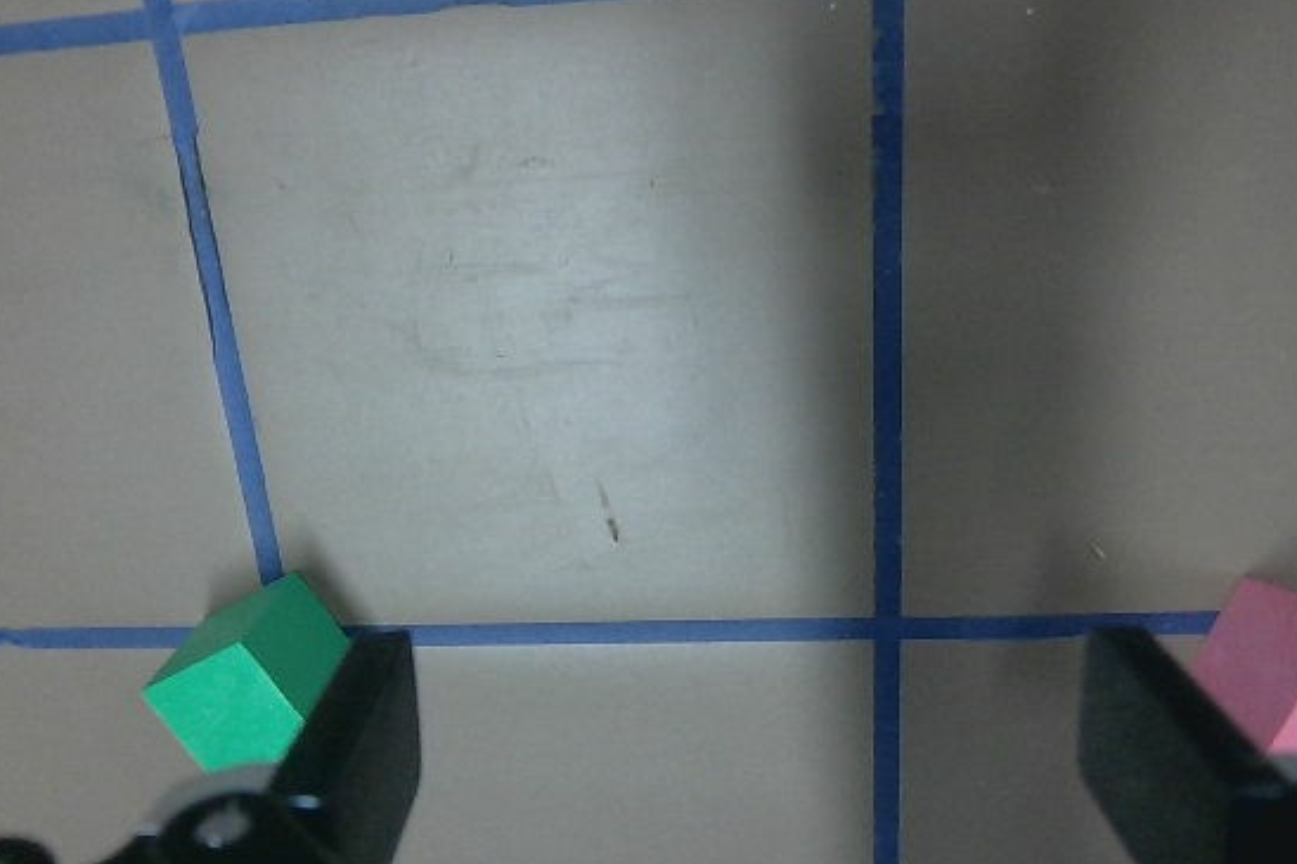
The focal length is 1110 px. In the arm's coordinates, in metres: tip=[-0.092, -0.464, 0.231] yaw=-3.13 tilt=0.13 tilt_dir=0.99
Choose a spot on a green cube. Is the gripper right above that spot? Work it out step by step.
Green cube: at (235, 692)
Going straight down, the gripper lands at: (763, 283)
Error right in the picture ≈ -0.185 m
Error up in the picture ≈ -0.138 m
Picture right, in the arm's axes = (cos(yaw), sin(yaw)) = (cos(-3.13), sin(-3.13)) = (-1.000, -0.012)
Picture up, in the arm's axes = (-sin(yaw), cos(yaw)) = (0.012, -1.000)
Move = error right * picture right + error up * picture up = -0.185 * (-1.000, -0.012) + (-0.138) * (0.012, -1.000) = (0.183, 0.140) m
Target = tip + move = (-0.092, -0.464) + (0.183, 0.140) = (0.091, -0.324) m
Distance to move = sqrt(0.183^2 + 0.140^2) = 0.230 m
Lined up (within 0.02 m)? 0.230 >= 0.02, so no
